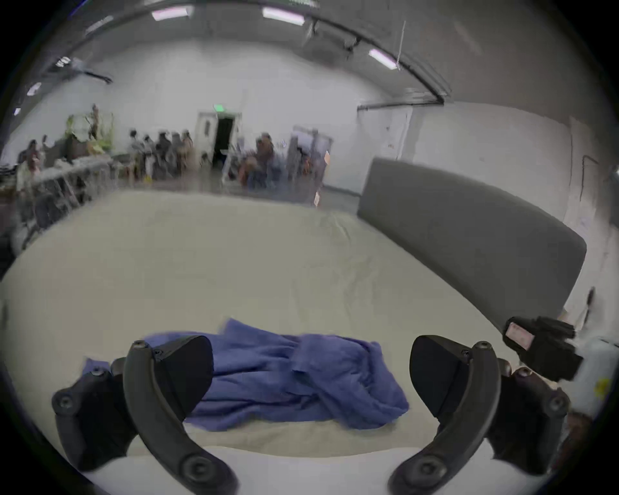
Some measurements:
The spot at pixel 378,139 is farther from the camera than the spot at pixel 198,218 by 243.8 inches.
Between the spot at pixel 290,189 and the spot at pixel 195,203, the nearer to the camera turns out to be the spot at pixel 195,203.
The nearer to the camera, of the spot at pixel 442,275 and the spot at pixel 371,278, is the spot at pixel 371,278.
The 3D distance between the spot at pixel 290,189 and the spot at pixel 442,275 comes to 192.2 inches.
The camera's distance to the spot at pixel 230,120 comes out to 196.6 inches.
